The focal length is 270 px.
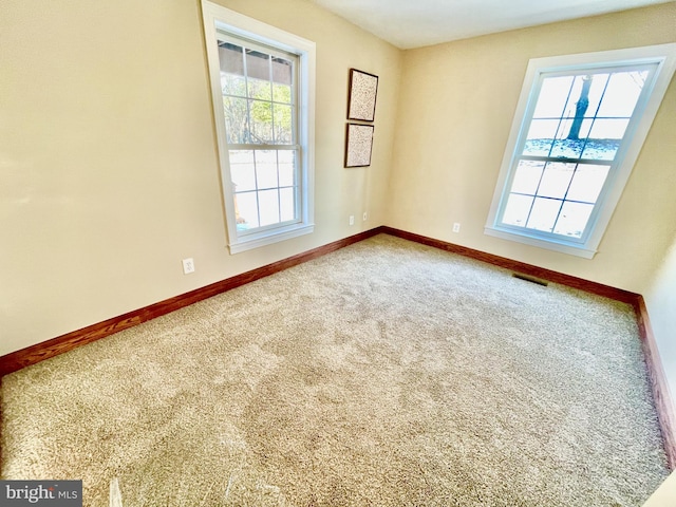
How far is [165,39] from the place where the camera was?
1.61 m

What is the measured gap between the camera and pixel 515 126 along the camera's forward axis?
2.70m

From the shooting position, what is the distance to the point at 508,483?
1.08 m

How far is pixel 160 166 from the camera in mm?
1771

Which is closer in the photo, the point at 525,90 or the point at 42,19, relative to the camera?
the point at 42,19

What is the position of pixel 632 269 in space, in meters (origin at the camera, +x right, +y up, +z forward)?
(2.58, -0.14, 2.36)

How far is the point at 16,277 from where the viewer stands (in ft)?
4.70

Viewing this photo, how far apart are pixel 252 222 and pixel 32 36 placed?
157 centimetres

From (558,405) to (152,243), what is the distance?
2648 mm

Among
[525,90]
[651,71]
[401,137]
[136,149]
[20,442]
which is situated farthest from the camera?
[401,137]

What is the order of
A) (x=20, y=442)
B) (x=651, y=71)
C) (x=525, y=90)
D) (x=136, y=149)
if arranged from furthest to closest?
(x=525, y=90) → (x=651, y=71) → (x=136, y=149) → (x=20, y=442)

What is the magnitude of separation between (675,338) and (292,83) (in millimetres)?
3207

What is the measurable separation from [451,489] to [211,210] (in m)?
2.18

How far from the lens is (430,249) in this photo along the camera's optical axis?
3.50m

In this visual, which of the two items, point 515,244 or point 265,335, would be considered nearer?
point 265,335

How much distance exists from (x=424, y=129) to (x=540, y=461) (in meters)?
3.25

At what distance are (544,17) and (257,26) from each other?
7.74ft

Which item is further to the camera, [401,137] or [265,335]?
[401,137]

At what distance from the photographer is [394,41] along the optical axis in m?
2.97

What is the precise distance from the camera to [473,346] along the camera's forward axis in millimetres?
1828

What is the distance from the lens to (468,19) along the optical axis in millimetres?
2348

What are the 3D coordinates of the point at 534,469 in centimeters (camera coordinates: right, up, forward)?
(83, -91, 113)

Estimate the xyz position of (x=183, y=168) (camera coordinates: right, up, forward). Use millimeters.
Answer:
(-1083, 595, 1877)
